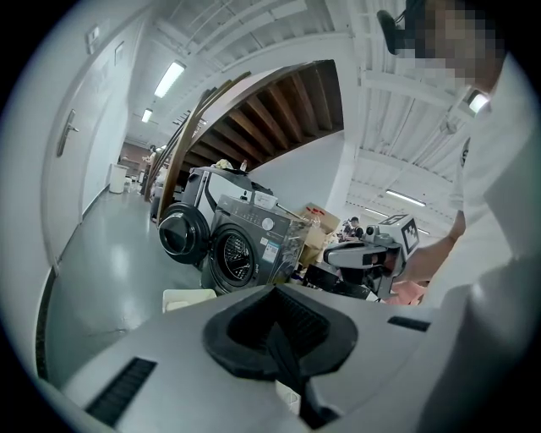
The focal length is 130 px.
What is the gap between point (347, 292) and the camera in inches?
30.38

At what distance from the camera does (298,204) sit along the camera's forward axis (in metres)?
2.133

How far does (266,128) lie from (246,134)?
0.324m

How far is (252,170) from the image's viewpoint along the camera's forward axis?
2.577 metres

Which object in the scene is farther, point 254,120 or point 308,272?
point 254,120

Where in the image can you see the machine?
[245,254]

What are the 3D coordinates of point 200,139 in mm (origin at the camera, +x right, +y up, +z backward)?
(-1028, 1126, -1535)

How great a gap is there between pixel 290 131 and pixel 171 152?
2.392 m

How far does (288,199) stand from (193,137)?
6.071 feet

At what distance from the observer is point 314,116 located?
1.607m

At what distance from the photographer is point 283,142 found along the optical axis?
2.005 metres

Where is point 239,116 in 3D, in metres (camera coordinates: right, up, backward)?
(-0.421, 1.315, -1.384)

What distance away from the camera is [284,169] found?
2.266 meters

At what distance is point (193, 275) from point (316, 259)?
1206 mm

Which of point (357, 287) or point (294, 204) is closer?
point (357, 287)

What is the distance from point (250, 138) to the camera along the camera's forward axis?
6.134 feet

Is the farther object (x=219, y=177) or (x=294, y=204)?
(x=294, y=204)

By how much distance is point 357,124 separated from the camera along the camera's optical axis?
136.7cm
